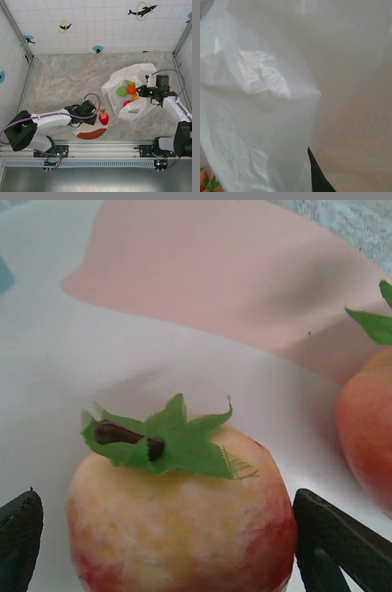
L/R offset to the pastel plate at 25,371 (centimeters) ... 5.0 left
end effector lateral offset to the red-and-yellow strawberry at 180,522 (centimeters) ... 0.3 right
